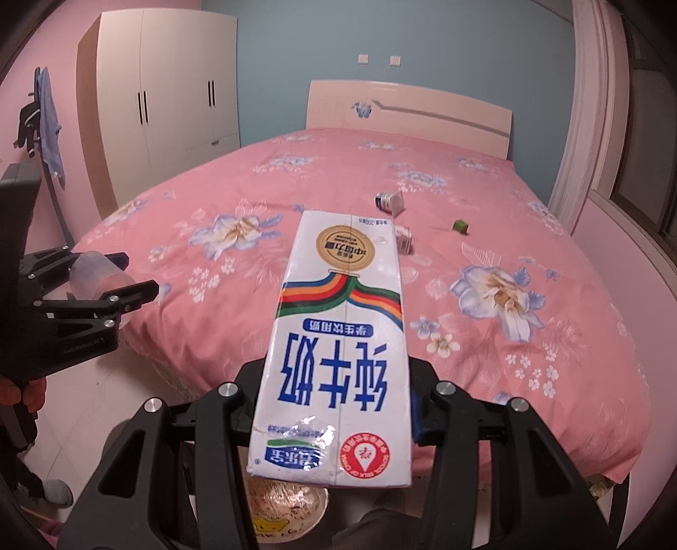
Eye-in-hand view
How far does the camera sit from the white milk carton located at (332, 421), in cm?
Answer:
6.8 centimetres
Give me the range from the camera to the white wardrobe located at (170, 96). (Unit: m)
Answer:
1.441 metres
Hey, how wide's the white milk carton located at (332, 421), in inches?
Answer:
1.8 inches
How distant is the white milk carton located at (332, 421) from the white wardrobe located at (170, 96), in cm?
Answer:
250.3 centimetres
